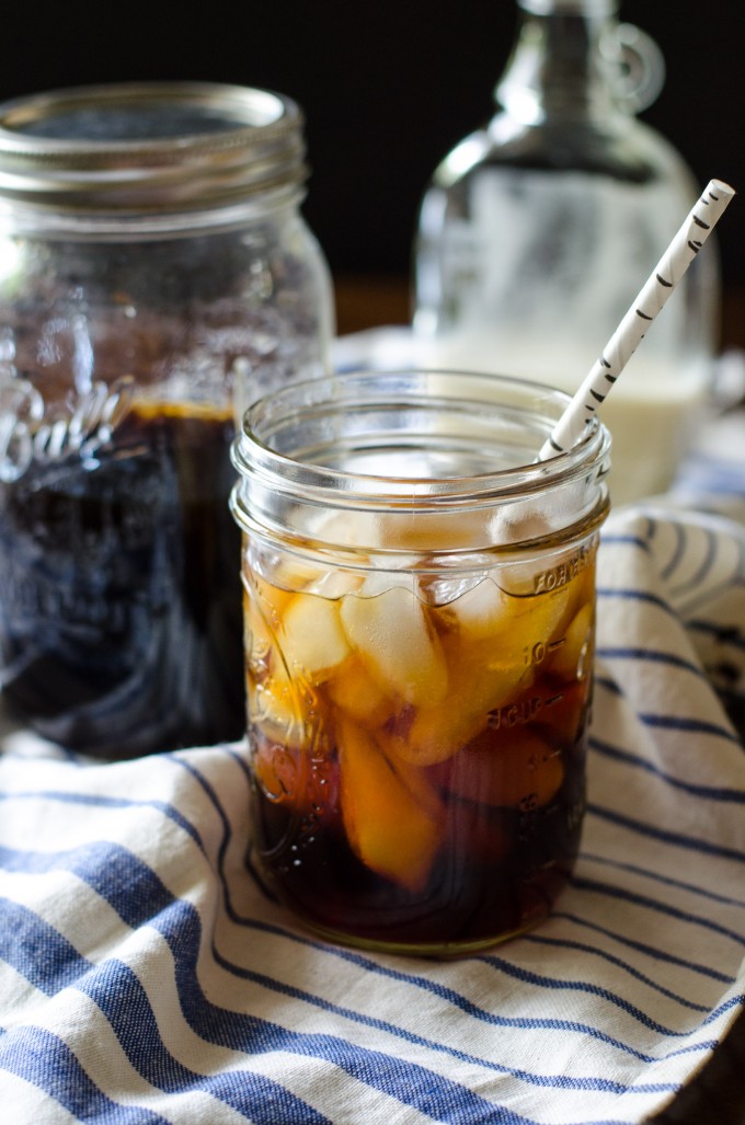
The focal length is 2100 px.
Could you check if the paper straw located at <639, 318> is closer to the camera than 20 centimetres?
nope

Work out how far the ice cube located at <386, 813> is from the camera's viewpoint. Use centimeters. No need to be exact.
around 48 centimetres

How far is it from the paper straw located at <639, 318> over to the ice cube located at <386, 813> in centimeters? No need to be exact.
around 13 centimetres

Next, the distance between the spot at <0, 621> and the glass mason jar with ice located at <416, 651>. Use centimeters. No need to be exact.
around 17 centimetres

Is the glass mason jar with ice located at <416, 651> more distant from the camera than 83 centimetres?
nope

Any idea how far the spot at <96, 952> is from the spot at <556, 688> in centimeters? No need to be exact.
around 12 centimetres

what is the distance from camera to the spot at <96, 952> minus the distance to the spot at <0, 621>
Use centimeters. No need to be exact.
around -10 centimetres

